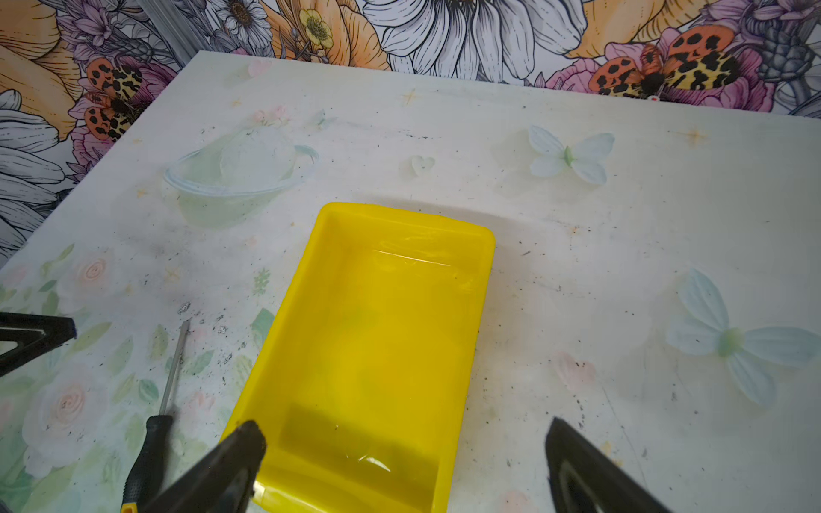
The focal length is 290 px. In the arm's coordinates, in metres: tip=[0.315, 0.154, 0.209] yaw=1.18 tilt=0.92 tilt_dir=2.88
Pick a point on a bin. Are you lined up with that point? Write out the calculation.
Bin: pixel (400, 216)
Going straight down, the gripper lands at: (436, 418)
Gap right in the picture ≈ -0.023 m
Gap up in the picture ≈ 0.171 m
Picture right, in the arm's axes = (cos(yaw), sin(yaw)) = (cos(1.18), sin(1.18)) = (0.381, 0.925)
Picture up, in the arm's axes = (-sin(yaw), cos(yaw)) = (-0.925, 0.381)
Move = gap right × picture right + gap up × picture up = -0.023 × (0.381, 0.925) + 0.171 × (-0.925, 0.381) = (-0.167, 0.044) m
Target = tip + move = (0.315, 0.154) + (-0.167, 0.044) = (0.148, 0.198) m
Distance to move = √((-0.167)² + 0.044²) = 0.173 m
Lined up (within 0.02 m)? 0.173 ≥ 0.02, so no
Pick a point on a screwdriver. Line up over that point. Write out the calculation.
Screwdriver: pixel (151, 448)
Going straight down, the gripper lands at: (436, 418)
Gap right in the picture ≈ -0.293 m
Gap up in the picture ≈ -0.023 m
Picture right, in the arm's axes = (cos(yaw), sin(yaw)) = (cos(1.18), sin(1.18)) = (0.381, 0.925)
Picture up, in the arm's axes = (-sin(yaw), cos(yaw)) = (-0.925, 0.381)
Move = gap right × picture right + gap up × picture up = -0.293 × (0.381, 0.925) + (-0.023) × (-0.925, 0.381) = (-0.090, -0.280) m
Target = tip + move = (0.315, 0.154) + (-0.090, -0.280) = (0.225, -0.126) m
Distance to move = √((-0.090)² + (-0.280)²) = 0.294 m
Lined up before moving (within 0.02 m)? 0.294 ≥ 0.02, so no
